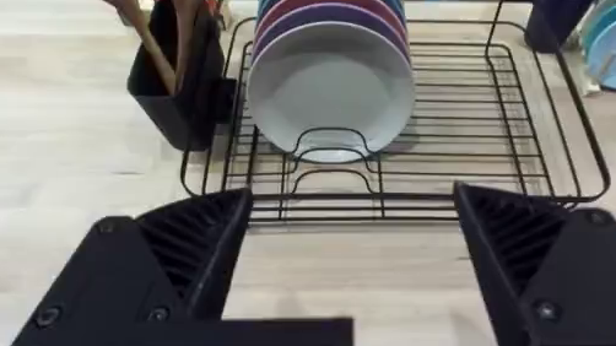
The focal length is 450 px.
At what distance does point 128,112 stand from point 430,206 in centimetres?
39.1

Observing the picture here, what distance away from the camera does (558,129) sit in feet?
1.629

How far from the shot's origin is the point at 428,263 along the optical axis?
46.5 cm

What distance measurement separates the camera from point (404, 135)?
0.547m

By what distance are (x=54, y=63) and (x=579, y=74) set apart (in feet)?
2.368

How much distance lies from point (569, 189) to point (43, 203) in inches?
23.39

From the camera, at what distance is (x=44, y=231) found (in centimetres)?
50.7

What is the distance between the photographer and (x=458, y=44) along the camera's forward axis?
2.048ft

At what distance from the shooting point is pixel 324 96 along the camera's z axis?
1.593ft

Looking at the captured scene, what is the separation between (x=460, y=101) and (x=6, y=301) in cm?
54.8

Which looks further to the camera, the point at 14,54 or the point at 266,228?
the point at 14,54

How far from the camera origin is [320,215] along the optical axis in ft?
1.636

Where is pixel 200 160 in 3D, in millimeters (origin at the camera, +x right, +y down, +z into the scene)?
(-126, -16, 546)

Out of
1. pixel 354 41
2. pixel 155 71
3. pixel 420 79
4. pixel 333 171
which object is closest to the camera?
pixel 354 41

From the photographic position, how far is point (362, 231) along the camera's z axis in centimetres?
48.7

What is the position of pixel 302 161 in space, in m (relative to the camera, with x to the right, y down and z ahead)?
(-0.006, -0.014, 0.534)

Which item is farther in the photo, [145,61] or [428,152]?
[428,152]

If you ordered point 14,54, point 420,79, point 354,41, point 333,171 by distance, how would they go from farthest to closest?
point 14,54
point 420,79
point 333,171
point 354,41

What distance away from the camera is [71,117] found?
586mm

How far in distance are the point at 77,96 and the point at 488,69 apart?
549mm

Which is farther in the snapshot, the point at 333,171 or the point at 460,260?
the point at 333,171

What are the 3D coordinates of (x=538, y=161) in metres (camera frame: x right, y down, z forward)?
(0.276, -0.014, 0.517)

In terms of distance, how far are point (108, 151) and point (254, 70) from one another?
0.744 feet
